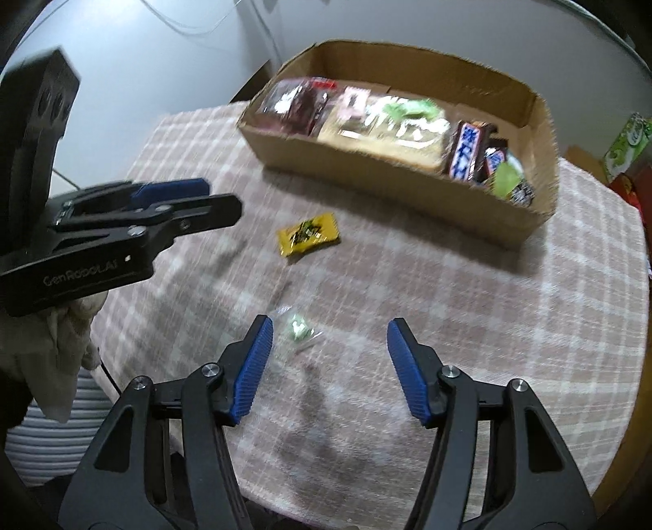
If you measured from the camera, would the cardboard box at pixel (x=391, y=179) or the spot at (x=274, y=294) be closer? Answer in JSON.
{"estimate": "cardboard box at pixel (x=391, y=179)"}
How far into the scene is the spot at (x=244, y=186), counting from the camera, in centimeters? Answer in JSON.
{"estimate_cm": 24.0}
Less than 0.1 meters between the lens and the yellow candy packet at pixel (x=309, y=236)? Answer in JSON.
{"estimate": false}
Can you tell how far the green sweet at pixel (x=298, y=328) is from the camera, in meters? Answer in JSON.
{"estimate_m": 0.173}
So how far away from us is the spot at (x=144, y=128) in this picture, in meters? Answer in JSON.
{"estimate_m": 0.344}
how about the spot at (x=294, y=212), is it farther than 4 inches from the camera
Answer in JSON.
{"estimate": true}
